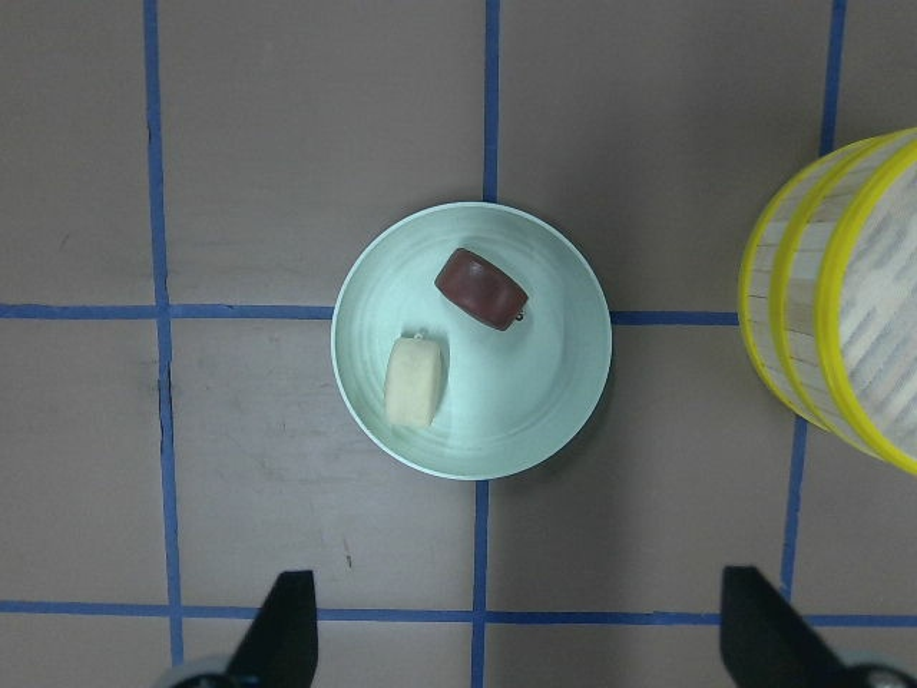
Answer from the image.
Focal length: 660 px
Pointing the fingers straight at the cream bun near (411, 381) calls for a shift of 0.048 m to the left and 0.001 m up.
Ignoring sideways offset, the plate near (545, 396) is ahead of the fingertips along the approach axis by 0.338 m.
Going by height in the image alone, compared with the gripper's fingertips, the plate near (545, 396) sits higher.
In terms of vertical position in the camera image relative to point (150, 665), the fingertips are further up.
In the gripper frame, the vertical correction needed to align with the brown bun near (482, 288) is 0.065 m up.
